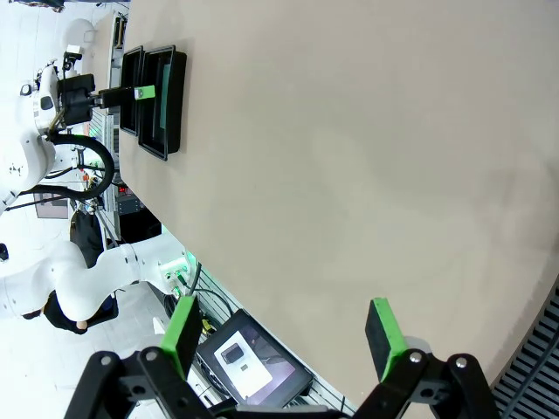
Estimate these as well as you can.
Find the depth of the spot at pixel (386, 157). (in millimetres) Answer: 237 millimeters
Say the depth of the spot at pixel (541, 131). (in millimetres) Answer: 144 millimeters
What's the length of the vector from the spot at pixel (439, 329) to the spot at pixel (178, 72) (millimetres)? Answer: 486 millimeters
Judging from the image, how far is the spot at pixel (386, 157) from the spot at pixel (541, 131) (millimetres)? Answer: 124 millimeters
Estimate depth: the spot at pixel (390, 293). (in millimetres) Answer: 256 millimeters
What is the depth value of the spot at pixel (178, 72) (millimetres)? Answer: 441 millimeters
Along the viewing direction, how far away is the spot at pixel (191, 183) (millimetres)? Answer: 488 millimeters
